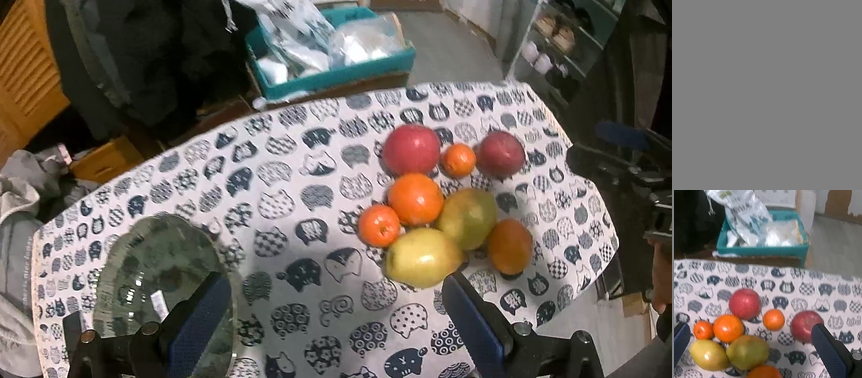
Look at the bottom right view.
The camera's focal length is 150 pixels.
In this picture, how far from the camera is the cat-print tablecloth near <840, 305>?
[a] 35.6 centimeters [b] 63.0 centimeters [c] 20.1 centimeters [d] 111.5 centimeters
a
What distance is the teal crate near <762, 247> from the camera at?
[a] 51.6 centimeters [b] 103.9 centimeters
a
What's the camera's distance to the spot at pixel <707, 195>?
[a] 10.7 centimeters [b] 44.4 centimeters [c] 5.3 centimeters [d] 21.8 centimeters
b
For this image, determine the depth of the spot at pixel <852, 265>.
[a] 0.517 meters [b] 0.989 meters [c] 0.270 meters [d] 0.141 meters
b
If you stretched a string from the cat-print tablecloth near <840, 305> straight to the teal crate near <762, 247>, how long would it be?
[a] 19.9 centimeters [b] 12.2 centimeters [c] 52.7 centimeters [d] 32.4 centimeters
d
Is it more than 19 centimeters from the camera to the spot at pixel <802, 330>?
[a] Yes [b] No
a
